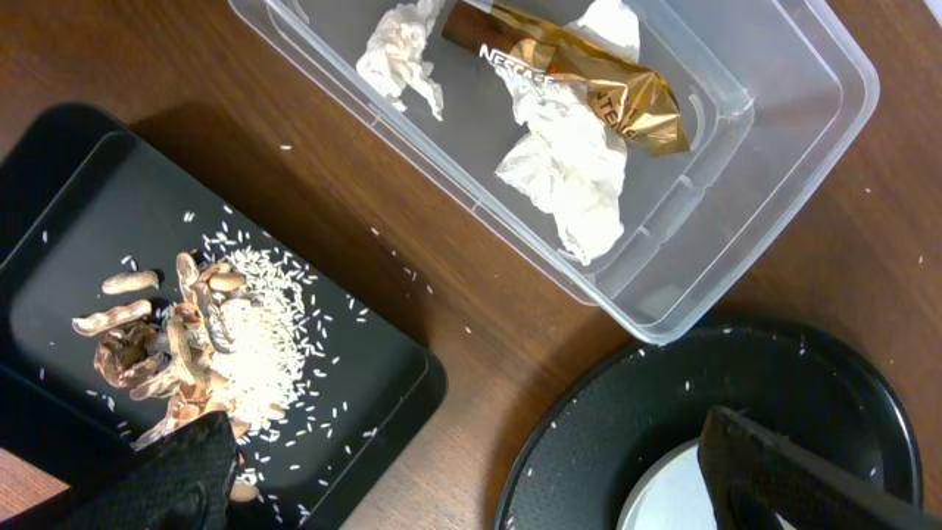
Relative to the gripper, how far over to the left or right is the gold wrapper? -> 0.031 m right
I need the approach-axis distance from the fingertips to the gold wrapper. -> 0.239 m
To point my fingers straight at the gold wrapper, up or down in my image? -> up
